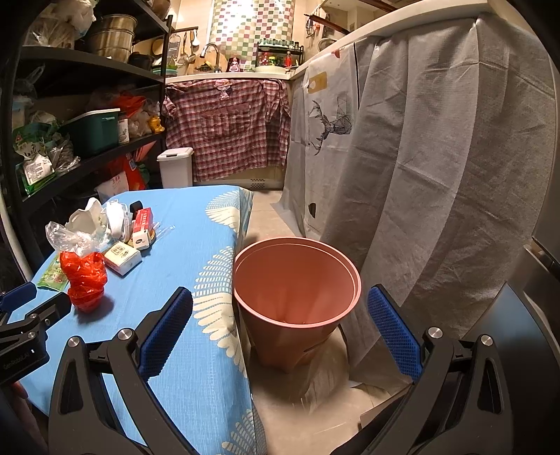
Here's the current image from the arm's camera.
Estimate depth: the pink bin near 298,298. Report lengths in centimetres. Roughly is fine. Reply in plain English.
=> From the viewpoint of this photo, the pink bin near 298,298 is 56 centimetres away.
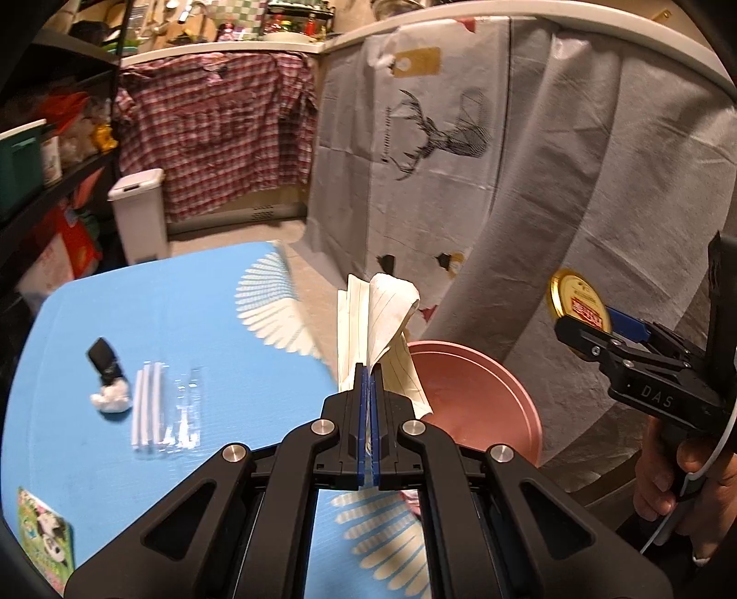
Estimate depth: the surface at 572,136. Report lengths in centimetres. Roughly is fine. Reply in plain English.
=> From the viewpoint of this photo, the surface at 572,136 is 25 centimetres away.
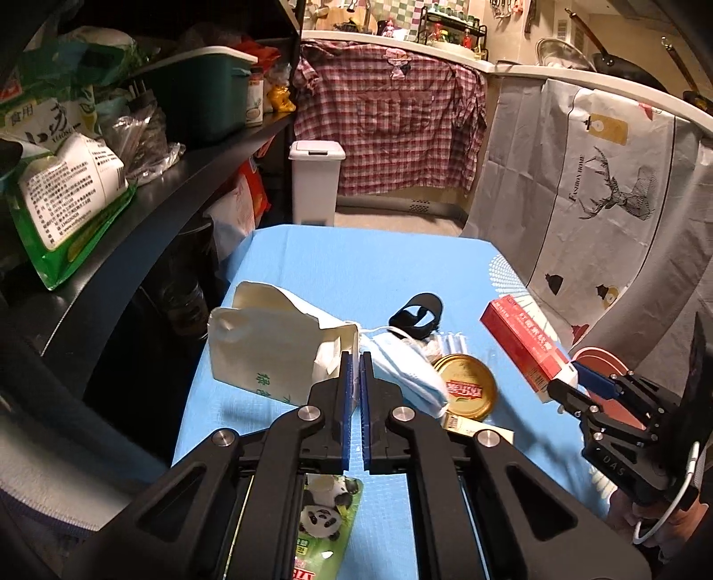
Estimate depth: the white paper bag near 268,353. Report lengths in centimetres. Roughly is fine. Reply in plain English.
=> From the viewpoint of this photo, the white paper bag near 268,353 is 15 centimetres away.
